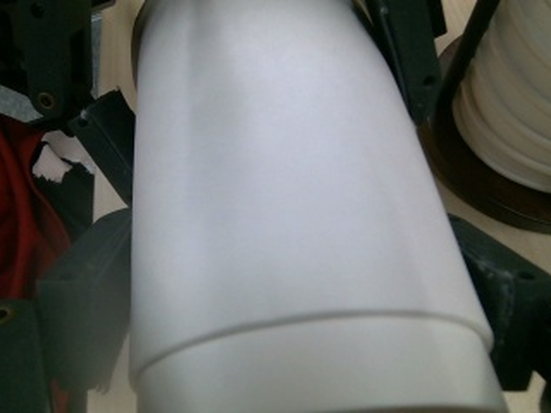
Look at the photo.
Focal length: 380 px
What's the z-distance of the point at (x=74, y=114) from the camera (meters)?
0.101 meters

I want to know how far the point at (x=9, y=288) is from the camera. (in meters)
0.226 meters

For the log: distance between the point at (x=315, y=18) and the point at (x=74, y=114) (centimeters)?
7.1 centimeters

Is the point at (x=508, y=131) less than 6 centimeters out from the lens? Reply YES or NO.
NO

